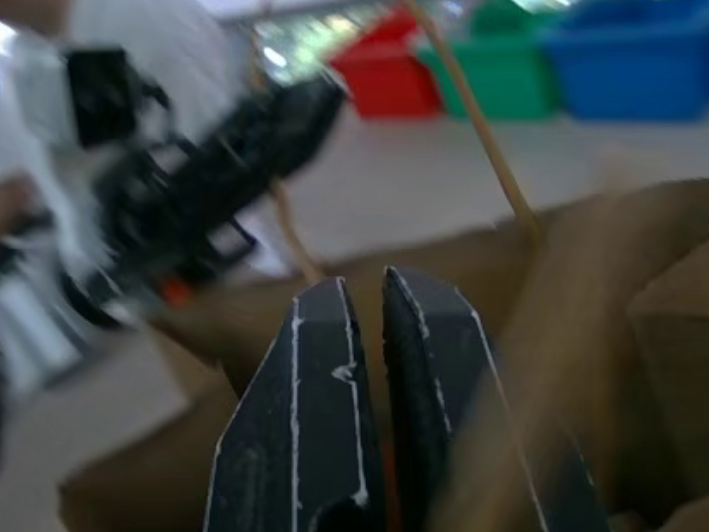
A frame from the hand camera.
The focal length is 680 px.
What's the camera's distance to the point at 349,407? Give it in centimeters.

Looks like 6.6 centimeters.

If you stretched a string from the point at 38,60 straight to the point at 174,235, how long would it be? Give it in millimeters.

83 millimeters

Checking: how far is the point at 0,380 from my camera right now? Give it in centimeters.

It's 28.6 centimeters away.

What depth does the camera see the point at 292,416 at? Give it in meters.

Approximately 0.065 meters.

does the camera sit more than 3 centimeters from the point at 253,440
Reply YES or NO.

YES.

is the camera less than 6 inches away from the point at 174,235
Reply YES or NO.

NO.

